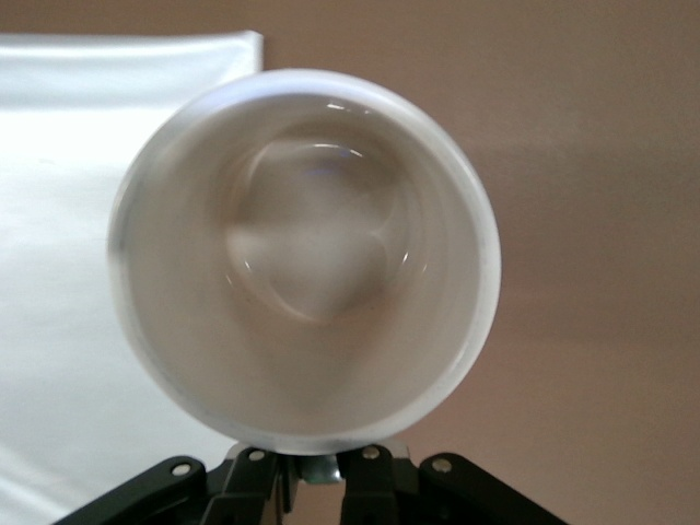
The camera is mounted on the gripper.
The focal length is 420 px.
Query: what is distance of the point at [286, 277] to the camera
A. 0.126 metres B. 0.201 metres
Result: B
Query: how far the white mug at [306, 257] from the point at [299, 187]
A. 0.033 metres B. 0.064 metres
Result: A
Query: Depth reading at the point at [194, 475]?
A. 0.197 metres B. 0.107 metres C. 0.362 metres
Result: B
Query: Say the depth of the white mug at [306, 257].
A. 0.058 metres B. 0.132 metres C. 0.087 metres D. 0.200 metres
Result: D
